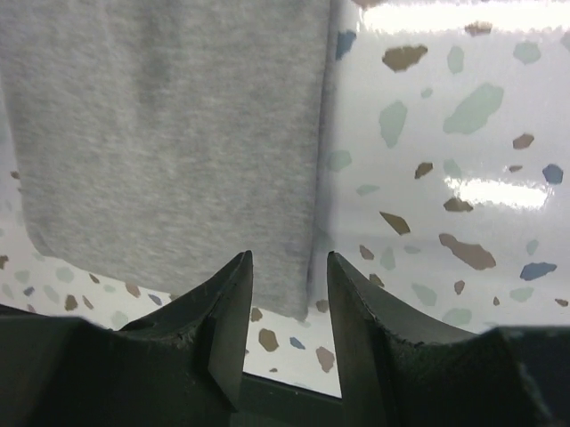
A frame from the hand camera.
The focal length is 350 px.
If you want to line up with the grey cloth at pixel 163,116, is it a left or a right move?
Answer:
left
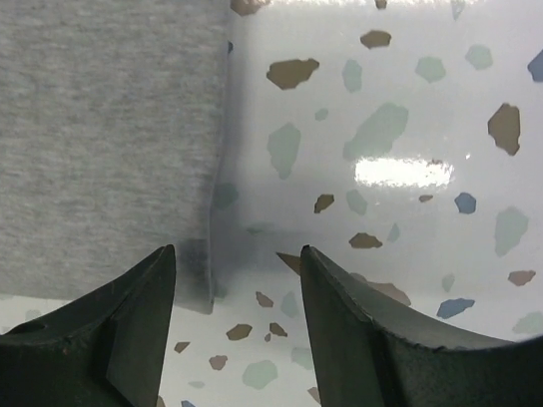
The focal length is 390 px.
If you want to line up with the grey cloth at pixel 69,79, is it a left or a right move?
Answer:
left
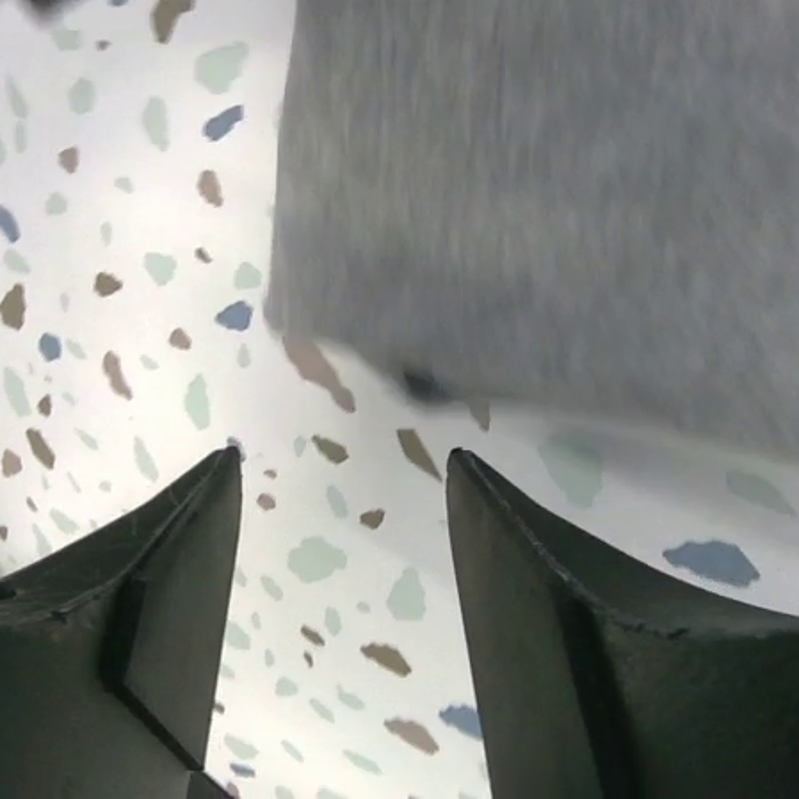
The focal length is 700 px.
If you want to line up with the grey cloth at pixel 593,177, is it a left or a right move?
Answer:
right
